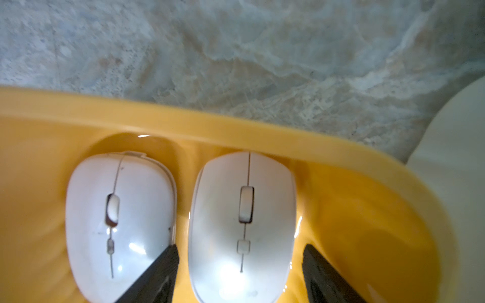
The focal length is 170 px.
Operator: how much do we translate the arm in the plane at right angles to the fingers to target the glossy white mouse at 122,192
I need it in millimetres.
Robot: You'd go 60 mm to the left and 33 mm up.
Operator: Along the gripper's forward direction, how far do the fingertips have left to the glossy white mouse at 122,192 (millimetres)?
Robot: About 7 mm along the axis.
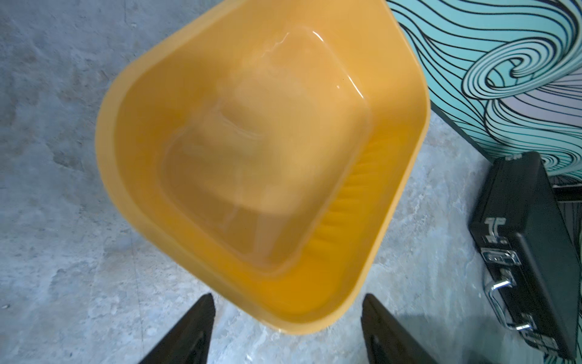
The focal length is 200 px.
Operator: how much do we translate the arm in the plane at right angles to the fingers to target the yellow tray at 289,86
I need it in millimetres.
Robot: You'd go 3 mm to the right and 79 mm up.
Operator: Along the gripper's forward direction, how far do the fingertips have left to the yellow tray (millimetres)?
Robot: About 160 mm along the axis.
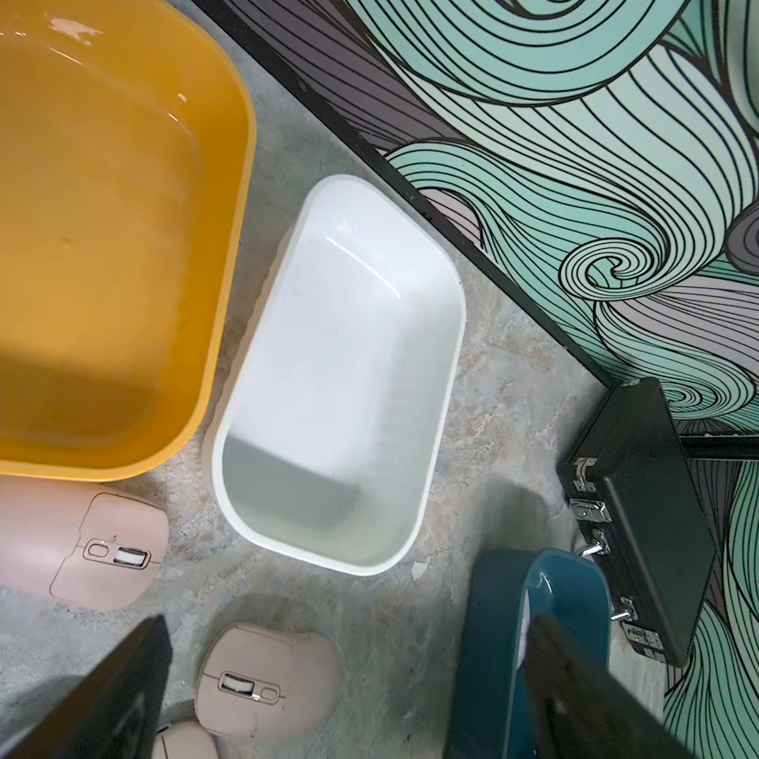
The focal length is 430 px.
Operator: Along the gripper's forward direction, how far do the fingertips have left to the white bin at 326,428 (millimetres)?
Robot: About 232 mm along the axis.
